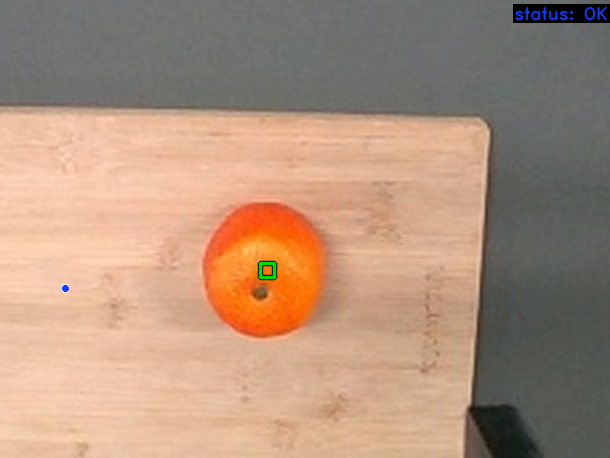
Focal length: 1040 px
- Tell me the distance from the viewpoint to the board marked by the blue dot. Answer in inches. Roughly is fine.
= 24
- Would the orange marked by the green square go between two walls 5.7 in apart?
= Yes
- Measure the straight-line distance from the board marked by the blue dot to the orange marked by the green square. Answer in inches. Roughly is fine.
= 5
